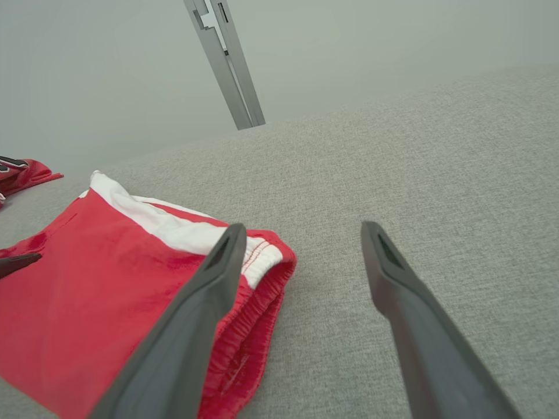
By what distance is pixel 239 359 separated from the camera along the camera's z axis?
0.16 metres

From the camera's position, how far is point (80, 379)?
160mm

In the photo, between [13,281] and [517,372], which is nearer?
[517,372]

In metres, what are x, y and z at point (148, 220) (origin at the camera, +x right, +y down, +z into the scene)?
(-0.107, 0.009, 0.240)

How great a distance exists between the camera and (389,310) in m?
0.08

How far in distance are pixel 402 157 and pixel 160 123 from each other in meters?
0.64

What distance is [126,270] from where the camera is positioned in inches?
8.40

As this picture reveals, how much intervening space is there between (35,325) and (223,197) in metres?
0.17

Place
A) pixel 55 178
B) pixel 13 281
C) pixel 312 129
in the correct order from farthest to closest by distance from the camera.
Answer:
pixel 55 178, pixel 312 129, pixel 13 281

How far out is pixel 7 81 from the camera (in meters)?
0.66

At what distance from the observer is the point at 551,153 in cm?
21.6

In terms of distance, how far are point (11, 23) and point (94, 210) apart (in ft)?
2.01

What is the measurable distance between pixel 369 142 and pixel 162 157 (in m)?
0.29

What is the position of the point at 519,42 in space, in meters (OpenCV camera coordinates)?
(0.512, -0.358, 0.567)

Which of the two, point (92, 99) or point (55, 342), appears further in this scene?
point (92, 99)

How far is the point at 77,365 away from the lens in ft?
0.55

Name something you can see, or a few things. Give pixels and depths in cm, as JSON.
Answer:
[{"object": "shorts", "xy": [95, 280], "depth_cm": 21.7}, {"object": "grey post", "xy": [225, 63], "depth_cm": 62.7}]

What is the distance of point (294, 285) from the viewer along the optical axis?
19.2 centimetres
